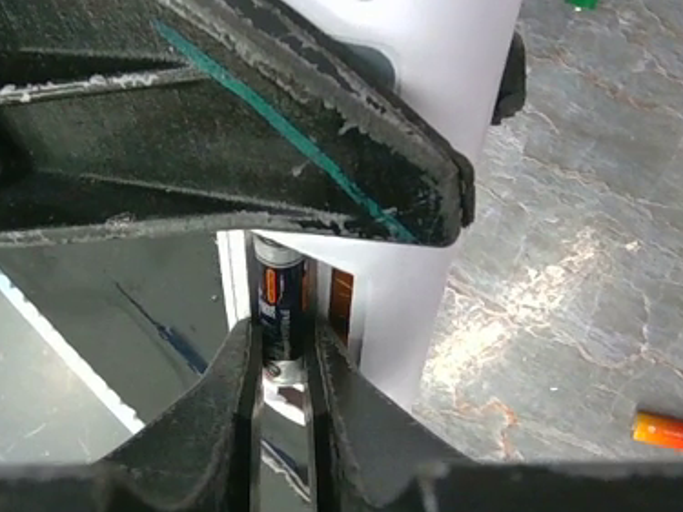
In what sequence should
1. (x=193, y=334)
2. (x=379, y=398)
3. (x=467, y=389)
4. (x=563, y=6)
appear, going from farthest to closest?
(x=193, y=334) > (x=467, y=389) > (x=563, y=6) > (x=379, y=398)

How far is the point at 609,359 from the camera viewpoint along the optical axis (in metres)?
0.28

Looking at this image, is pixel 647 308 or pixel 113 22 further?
pixel 647 308

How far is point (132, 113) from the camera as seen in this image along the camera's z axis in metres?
0.09

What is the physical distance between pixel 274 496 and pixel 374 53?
12.38 inches

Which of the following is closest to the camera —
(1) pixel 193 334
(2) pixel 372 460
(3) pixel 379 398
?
(2) pixel 372 460

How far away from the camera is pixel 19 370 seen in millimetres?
397

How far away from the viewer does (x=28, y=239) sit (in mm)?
105

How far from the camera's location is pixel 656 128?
9.81 inches

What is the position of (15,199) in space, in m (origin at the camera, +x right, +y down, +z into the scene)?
(-0.051, -0.009, 0.109)

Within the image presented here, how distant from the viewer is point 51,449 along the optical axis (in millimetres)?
407

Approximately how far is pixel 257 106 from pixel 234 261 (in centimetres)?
5.9

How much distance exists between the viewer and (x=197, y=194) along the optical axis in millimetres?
101

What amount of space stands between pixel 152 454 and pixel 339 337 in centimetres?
6.6

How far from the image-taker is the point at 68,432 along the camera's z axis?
39.9 centimetres

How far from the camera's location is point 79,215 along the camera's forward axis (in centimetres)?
10.4

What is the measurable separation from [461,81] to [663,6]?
185 mm

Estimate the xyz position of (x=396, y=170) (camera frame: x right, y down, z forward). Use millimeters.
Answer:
(6, -10, 84)

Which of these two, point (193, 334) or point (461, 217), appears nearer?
point (461, 217)

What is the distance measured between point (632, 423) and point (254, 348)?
211mm

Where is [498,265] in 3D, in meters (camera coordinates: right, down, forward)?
(0.061, 0.003, 0.284)

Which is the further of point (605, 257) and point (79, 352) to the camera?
point (79, 352)
